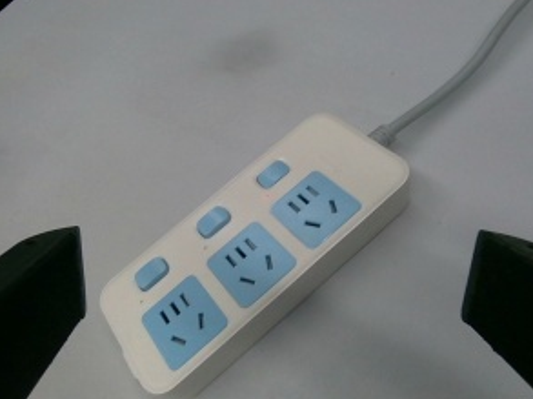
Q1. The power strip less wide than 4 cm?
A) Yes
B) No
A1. B) No

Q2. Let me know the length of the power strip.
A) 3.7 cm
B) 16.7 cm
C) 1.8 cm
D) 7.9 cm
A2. B) 16.7 cm

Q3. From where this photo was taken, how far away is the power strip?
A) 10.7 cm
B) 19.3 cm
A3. B) 19.3 cm

